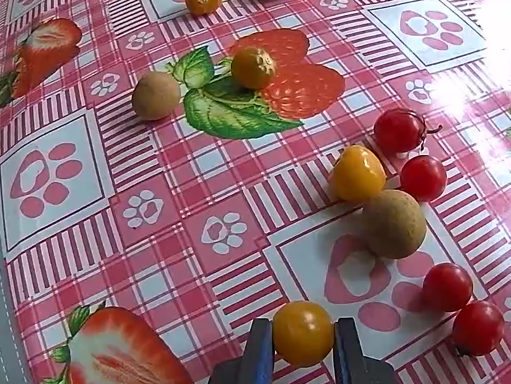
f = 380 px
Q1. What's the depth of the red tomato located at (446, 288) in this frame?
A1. The camera is 13.9 centimetres from the red tomato located at (446, 288).

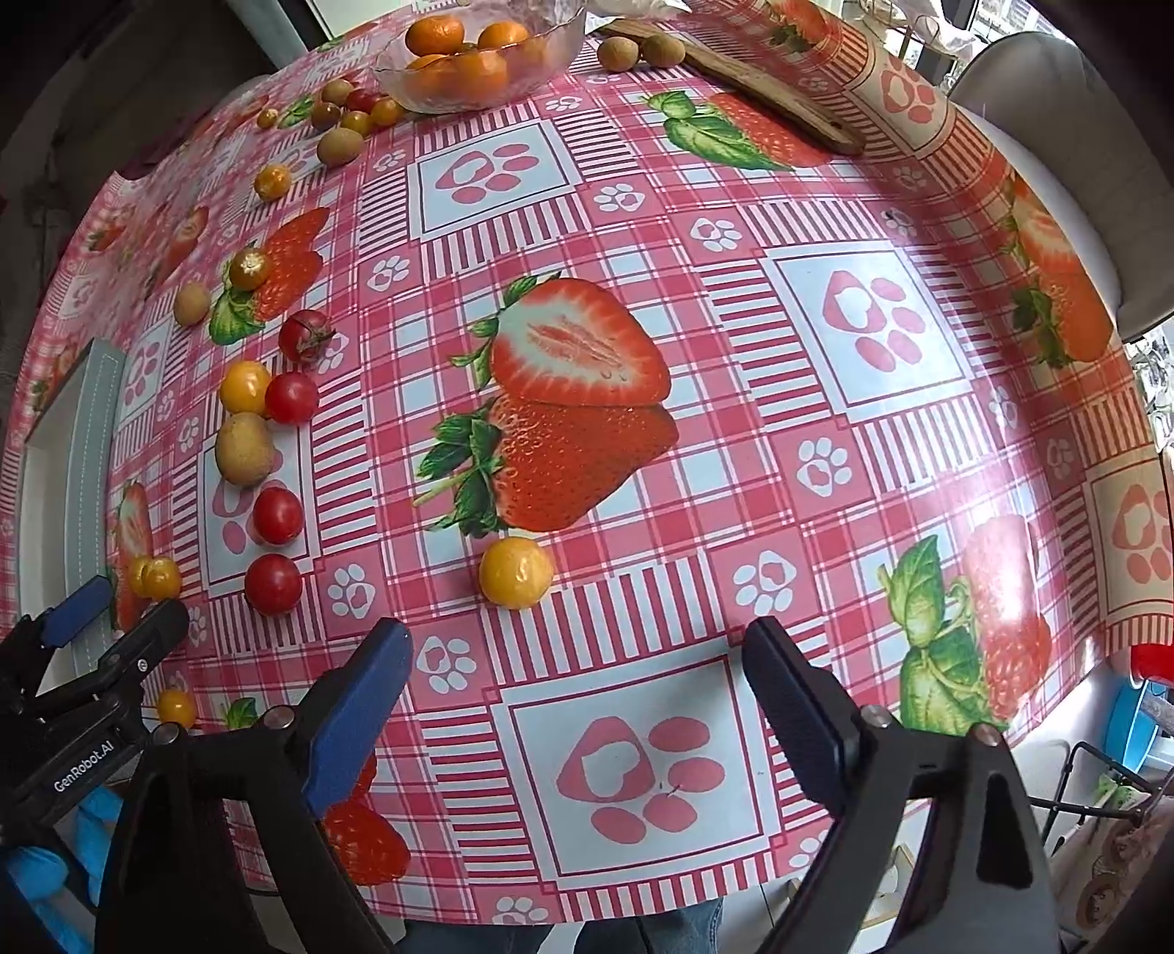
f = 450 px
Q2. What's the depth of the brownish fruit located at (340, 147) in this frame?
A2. The camera is 16.7 centimetres from the brownish fruit located at (340, 147).

